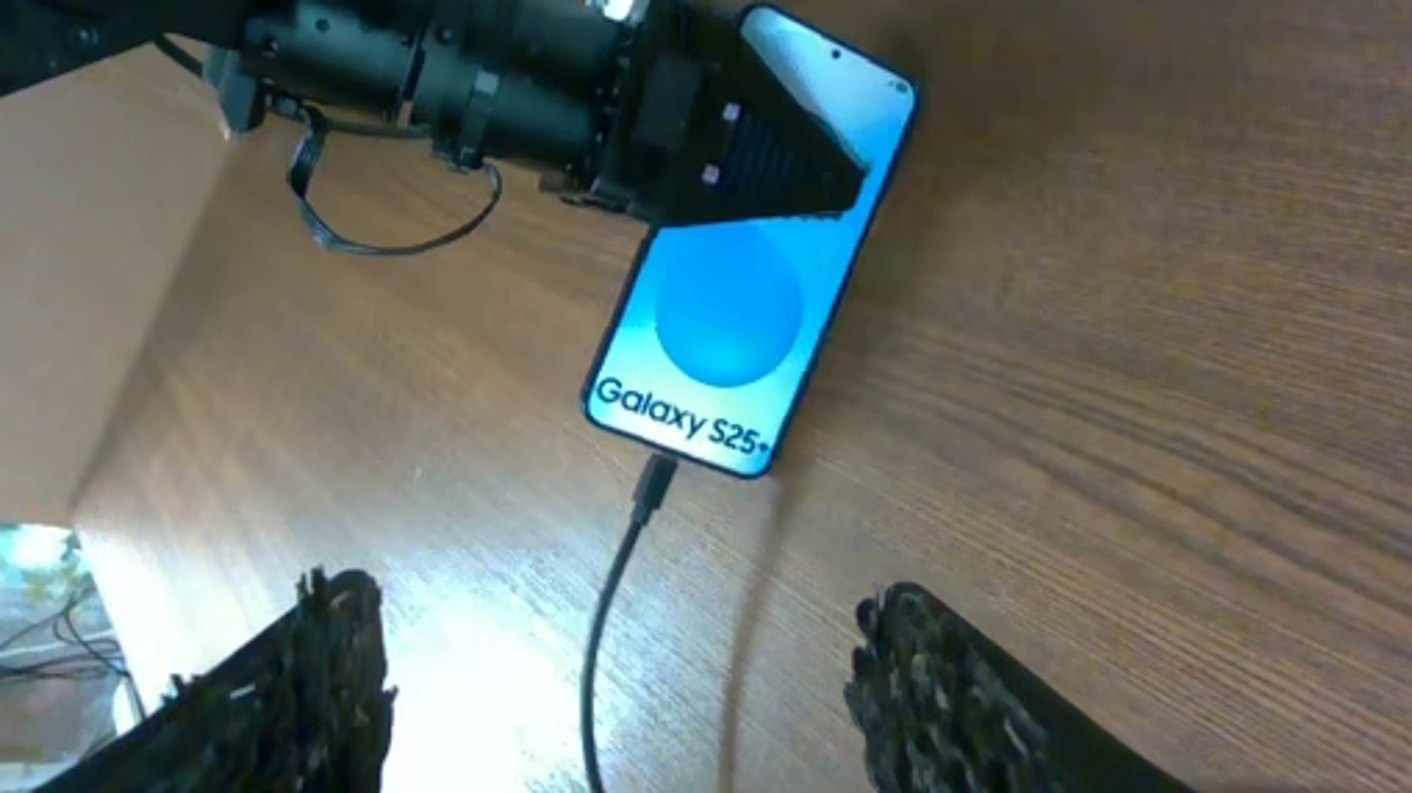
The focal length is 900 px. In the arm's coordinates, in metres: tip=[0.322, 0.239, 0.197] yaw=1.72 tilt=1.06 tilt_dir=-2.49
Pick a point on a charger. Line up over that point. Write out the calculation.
Charger: at (650, 486)
Spot straight below the gripper: (1144, 681)
Offset right in the image ≈ -0.166 m
Offset up in the image ≈ 0.077 m
Image right, in the arm's axes = (cos(yaw), sin(yaw)) = (cos(1.72), sin(1.72)) = (-0.149, 0.989)
Image up, in the arm's axes = (-sin(yaw), cos(yaw)) = (-0.989, -0.149)
Move = offset right × image right + offset up × image up = -0.166 × (-0.149, 0.989) + 0.077 × (-0.989, -0.149) = (-0.051, -0.176) m
Goal = tip + move = (0.322, 0.239) + (-0.051, -0.176) = (0.271, 0.063) m
Length of the move = √((-0.051)² + (-0.176)²) = 0.183 m
Already lined up (within 0.02 m)? 0.183 ≥ 0.02, so no
